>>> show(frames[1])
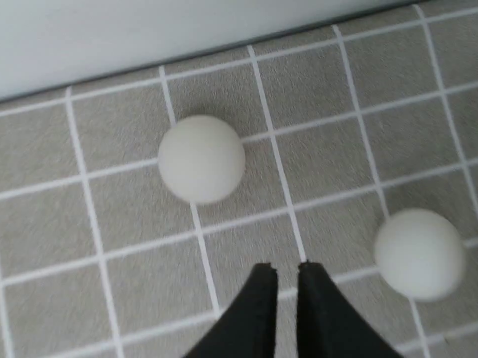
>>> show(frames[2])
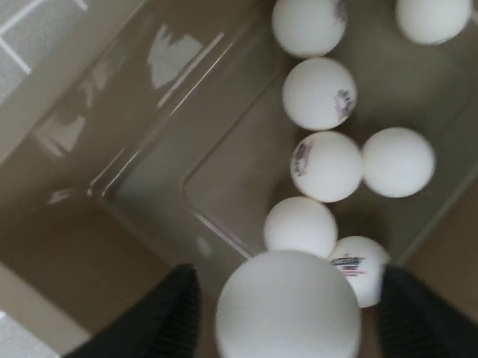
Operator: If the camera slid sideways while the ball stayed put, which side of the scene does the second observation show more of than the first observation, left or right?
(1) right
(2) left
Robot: 2
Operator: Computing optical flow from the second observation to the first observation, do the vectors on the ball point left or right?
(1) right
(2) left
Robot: 2
